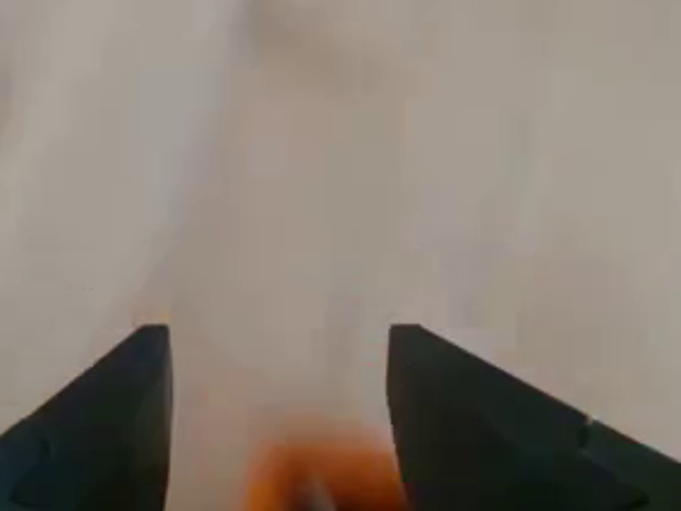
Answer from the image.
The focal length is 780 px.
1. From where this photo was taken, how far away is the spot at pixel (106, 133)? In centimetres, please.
20.2 centimetres
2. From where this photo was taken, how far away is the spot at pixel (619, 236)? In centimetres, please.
24.7 centimetres
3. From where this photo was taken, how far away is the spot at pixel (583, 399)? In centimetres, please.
23.5 centimetres
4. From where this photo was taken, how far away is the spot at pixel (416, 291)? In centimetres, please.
22.3 centimetres
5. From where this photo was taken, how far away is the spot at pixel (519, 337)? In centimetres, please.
23.1 centimetres
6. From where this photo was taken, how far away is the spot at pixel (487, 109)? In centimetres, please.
23.9 centimetres
